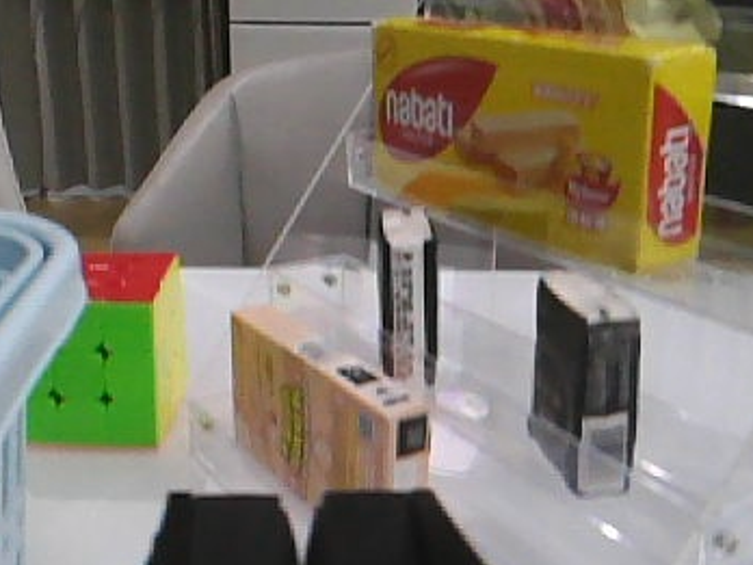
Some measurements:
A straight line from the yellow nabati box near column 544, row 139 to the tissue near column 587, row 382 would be 0.122 meters long.
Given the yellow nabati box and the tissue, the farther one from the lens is the yellow nabati box.
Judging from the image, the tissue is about 0.086 meters long.
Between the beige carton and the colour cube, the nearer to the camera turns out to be the beige carton.
